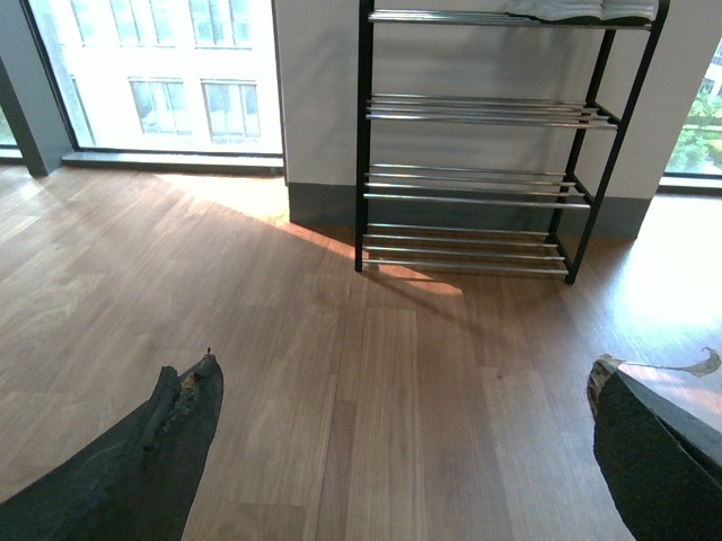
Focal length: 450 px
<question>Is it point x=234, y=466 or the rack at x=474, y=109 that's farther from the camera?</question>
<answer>The rack at x=474, y=109.</answer>
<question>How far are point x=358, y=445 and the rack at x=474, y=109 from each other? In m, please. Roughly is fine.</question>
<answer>Close to 0.77 meters.</answer>
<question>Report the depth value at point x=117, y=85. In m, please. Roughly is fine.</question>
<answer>Around 1.54 meters.</answer>
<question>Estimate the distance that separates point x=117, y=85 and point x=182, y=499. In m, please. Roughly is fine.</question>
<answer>1.81 meters or so.</answer>
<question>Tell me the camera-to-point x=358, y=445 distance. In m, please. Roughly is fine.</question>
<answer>I'd say 0.66 meters.</answer>
